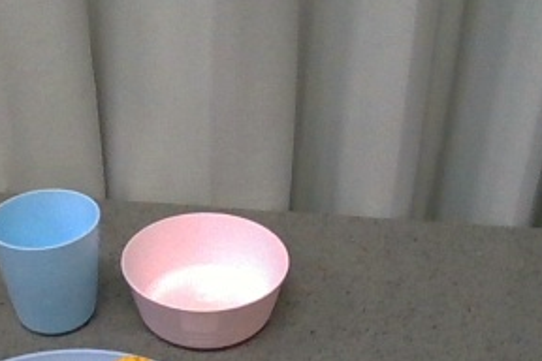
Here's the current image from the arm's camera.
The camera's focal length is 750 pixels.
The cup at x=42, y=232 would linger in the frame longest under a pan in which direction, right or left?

left

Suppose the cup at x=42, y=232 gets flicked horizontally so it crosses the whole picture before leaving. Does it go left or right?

right

